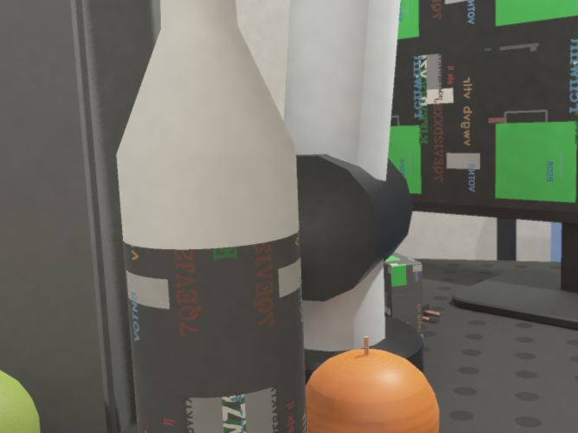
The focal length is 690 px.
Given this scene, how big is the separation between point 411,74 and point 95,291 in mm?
499

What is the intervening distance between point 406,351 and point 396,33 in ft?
0.71

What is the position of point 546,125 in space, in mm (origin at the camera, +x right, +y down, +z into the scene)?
(255, -91, 691)

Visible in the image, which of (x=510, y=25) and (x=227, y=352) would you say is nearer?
(x=227, y=352)

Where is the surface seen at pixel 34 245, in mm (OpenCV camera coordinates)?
(-155, 18, 421)

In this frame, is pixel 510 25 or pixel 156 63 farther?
pixel 510 25

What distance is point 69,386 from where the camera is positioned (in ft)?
1.42

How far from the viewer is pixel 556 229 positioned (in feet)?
5.13

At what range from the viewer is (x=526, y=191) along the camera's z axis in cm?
71.5

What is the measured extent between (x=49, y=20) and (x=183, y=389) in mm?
241

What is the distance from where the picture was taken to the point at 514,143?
717 millimetres

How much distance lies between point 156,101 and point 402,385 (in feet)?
0.62

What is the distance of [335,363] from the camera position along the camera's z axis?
0.37 m

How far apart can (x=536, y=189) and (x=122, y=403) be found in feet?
1.53

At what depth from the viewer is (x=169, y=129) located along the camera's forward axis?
263mm

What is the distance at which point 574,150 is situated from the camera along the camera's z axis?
67.5cm

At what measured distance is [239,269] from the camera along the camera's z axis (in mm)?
268

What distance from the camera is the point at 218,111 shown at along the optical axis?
0.868 feet

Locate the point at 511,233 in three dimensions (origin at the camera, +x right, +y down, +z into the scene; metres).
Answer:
(0.724, 0.055, 2.272)

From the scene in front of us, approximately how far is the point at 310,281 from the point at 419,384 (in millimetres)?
124
